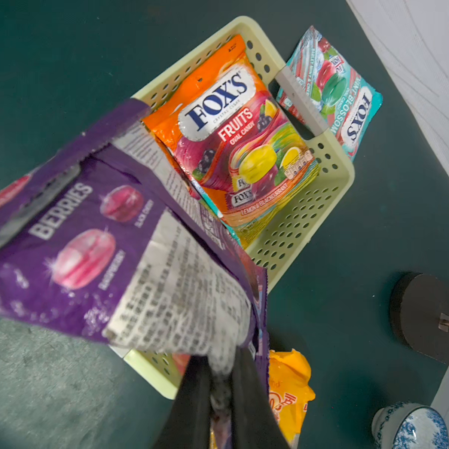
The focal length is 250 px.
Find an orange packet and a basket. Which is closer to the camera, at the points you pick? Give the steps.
Orange packet: at (228, 134), depth ≈ 26.7 cm
Basket: at (288, 232), depth ≈ 31.2 cm
Comparison: 26.7 < 31.2
Closer: orange packet
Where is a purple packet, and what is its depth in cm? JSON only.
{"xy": [91, 253], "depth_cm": 5.8}
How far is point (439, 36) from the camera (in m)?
0.38
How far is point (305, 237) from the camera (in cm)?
28.2
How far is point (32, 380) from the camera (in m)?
0.25
